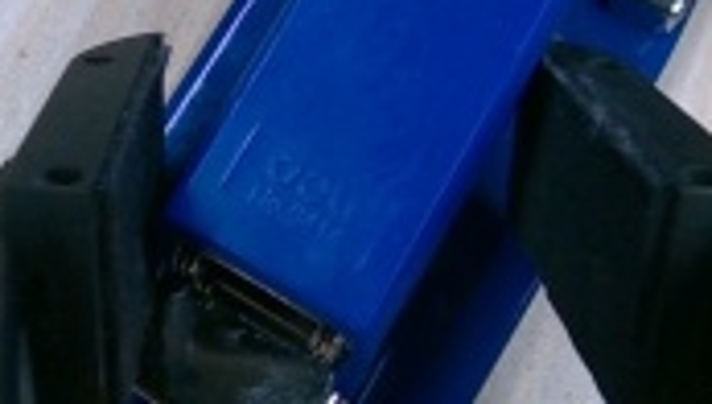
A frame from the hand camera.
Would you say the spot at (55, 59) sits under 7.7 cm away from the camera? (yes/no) no
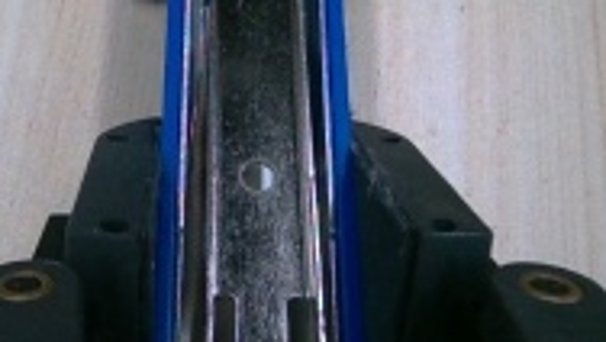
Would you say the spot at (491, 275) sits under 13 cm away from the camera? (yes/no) yes
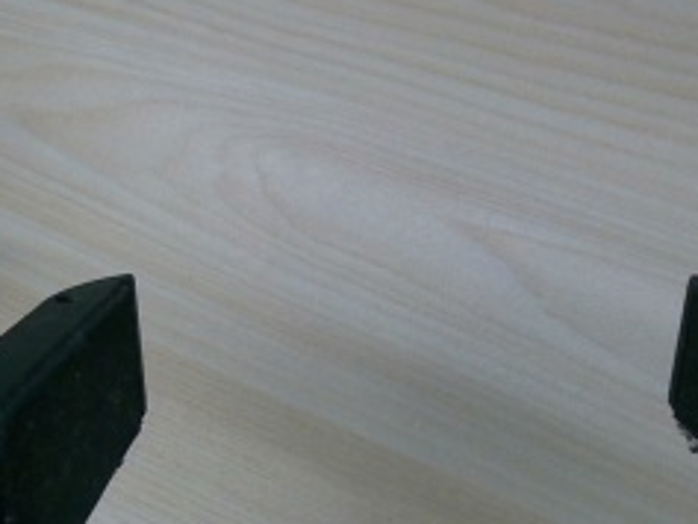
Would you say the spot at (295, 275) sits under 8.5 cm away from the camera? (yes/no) no
